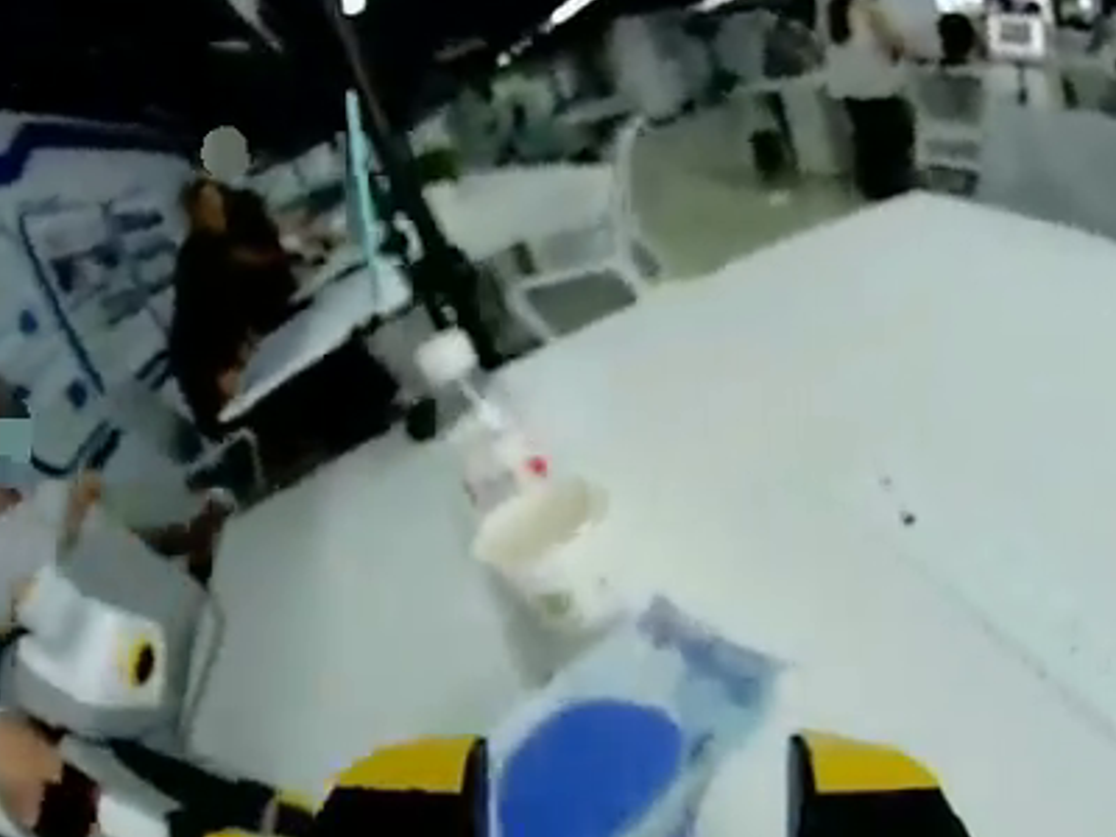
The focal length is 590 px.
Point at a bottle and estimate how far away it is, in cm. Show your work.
Pixel: (495, 458)
Edge pixels: (422, 347), (514, 493)
Apparent size = √((514 - 422)² + (493 - 347)²) = 173 px
Actual size ≈ 10.7 cm
Distance = focal length · actual size / apparent size = 590 · 10.7 / 173 = 36.5 cm
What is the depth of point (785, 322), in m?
0.596
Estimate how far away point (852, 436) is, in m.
0.423
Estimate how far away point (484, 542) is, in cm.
33.2
